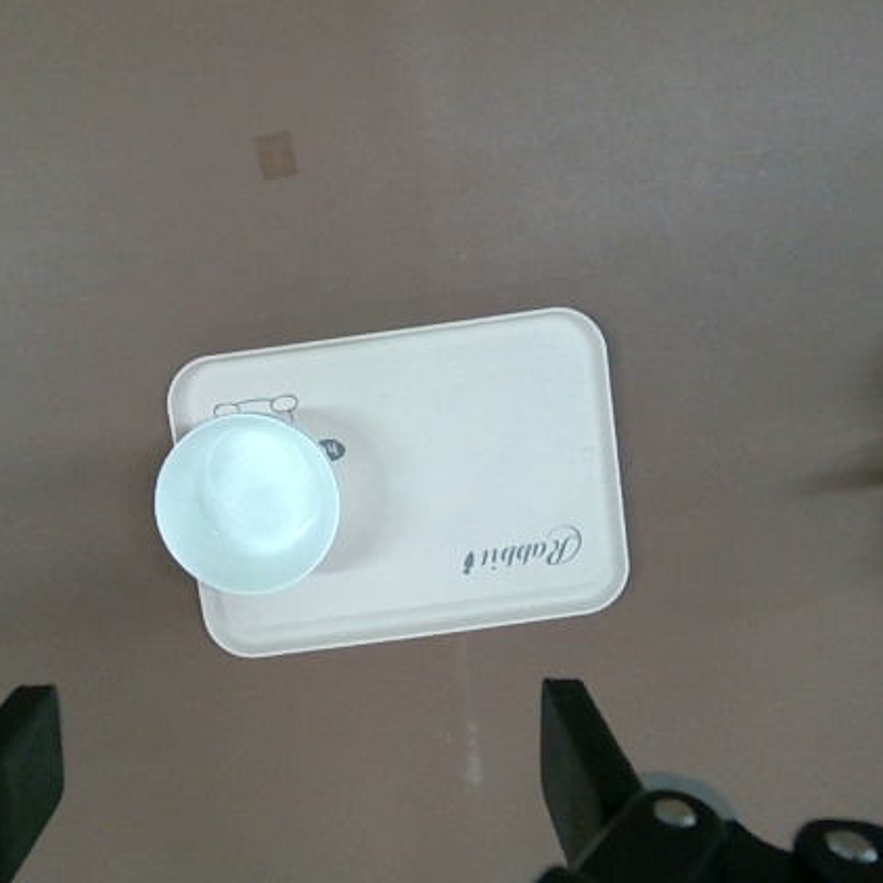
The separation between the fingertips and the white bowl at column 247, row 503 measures 40.5 centimetres.
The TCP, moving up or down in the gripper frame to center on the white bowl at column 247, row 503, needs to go 5.1 centimetres down.
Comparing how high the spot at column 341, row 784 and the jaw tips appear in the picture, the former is lower.
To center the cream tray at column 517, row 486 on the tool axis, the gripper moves 12.4 centimetres right and 4.2 centimetres down.
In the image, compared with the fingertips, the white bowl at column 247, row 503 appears higher.
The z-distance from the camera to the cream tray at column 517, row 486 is 57.6 centimetres.
